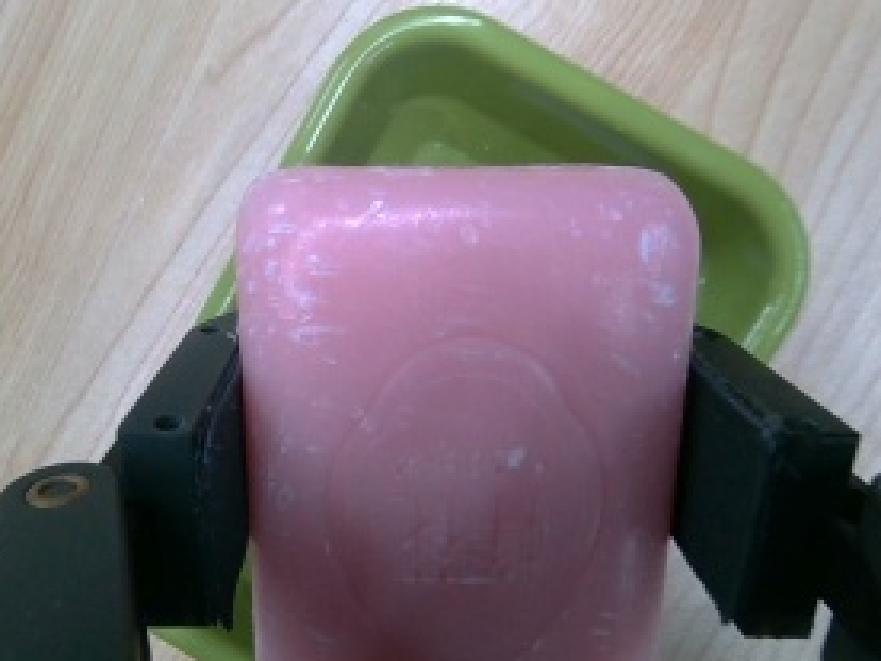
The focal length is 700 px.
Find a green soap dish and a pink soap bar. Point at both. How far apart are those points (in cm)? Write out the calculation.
Green soap dish: at (448, 94), depth ≈ 13.3 cm
Pink soap bar: at (467, 298), depth ≈ 7.3 cm
Gap across the image ≈ 4.4 cm
Depth gap = 13.3 − 7.3 = 6.0 cm
Distance = √(gap across the image² + depth gap²) = √(4.4² + 6.0²) = 7.4 cm
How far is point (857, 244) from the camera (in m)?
0.149
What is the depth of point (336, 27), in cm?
15.4
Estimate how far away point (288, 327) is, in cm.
7.5
